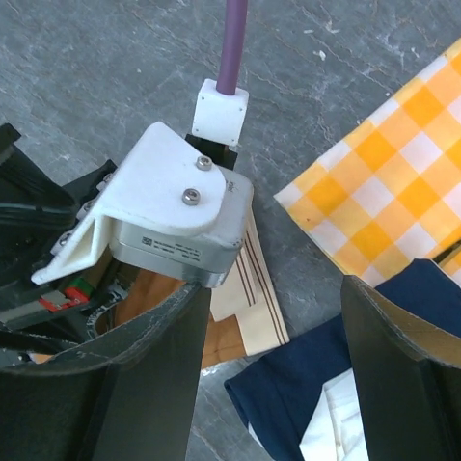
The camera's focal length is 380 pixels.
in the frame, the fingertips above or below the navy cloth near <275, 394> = above
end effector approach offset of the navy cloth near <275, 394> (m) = 0.010
